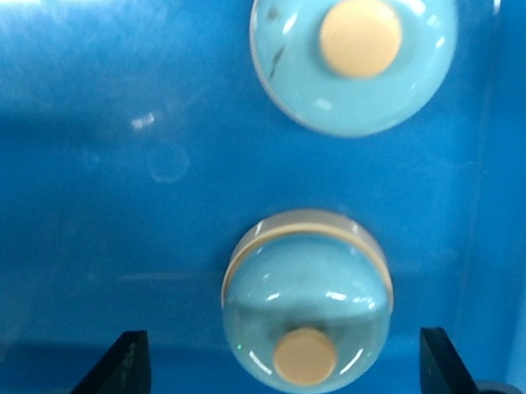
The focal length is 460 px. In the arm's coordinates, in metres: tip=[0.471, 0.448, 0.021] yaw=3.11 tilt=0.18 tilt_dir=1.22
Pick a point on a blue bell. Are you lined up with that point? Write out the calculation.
Blue bell: pixel (307, 305)
Going straight down, the gripper lands at: (284, 337)
Gap right in the picture ≈ 0.010 m
Gap up in the picture ≈ 0.023 m
Picture right, in the arm's axes = (cos(yaw), sin(yaw)) = (cos(3.11), sin(3.11)) = (-1.000, 0.032)
Picture up, in the arm's axes = (-sin(yaw), cos(yaw)) = (-0.032, -1.000)
Move = gap right * picture right + gap up * picture up = 0.010 * (-1.000, 0.032) + 0.023 * (-0.032, -1.000) = (-0.011, -0.023) m
New position = tip + move = (0.471, 0.448) + (-0.011, -0.023) = (0.460, 0.425) m
Distance to move = sqrt((-0.011)^2 + (-0.023)^2) = 0.025 m
Lined up (within 0.02 m)? 0.025 >= 0.02, so no
